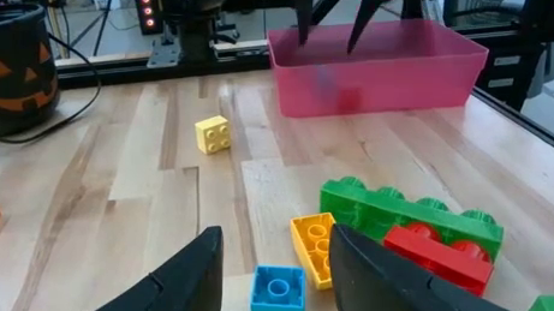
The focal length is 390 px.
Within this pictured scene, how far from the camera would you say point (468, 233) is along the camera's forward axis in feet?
0.866

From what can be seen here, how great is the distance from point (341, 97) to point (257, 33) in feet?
2.029

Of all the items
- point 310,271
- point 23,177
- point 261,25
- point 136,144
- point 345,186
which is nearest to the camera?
point 310,271

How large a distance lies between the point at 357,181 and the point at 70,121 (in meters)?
0.388

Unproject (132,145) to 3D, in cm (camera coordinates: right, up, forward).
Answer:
(-16.7, 1.1, 44.0)

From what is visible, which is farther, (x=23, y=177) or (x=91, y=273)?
(x=23, y=177)

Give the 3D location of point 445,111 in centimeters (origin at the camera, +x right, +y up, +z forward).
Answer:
(20.4, 5.4, 49.6)

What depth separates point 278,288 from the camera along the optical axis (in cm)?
23.9

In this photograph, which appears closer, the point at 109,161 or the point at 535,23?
the point at 109,161

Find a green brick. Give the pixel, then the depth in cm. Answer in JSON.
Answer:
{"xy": [409, 210], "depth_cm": 28.4}

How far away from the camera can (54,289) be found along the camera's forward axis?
0.855 feet

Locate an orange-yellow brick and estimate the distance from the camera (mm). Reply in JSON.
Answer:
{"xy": [313, 247], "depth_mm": 269}

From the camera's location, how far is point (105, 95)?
0.571 m

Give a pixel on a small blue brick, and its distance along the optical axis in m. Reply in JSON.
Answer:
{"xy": [277, 295], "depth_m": 0.230}

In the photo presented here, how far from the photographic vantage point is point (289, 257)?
0.288 m

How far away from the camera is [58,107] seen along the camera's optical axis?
1.756 ft

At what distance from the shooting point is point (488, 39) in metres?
0.691

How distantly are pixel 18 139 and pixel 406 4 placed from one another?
23.49 inches

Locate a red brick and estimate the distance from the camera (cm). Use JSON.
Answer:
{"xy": [439, 255], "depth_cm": 24.7}

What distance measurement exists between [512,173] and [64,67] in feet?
2.092

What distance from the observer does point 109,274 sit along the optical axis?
0.898 feet
